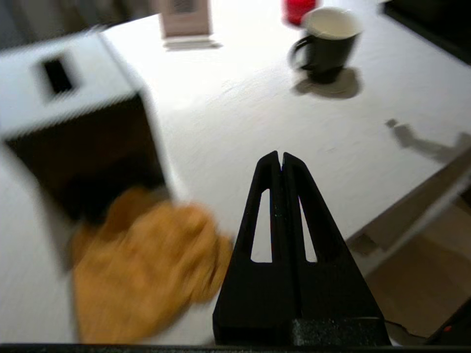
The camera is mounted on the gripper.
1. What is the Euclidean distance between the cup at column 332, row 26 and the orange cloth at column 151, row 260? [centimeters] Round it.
approximately 46 cm
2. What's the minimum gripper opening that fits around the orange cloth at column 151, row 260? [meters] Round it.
approximately 0.16 m
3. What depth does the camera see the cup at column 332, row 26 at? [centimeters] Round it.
approximately 53 cm
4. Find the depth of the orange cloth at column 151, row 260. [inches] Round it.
approximately 14 in
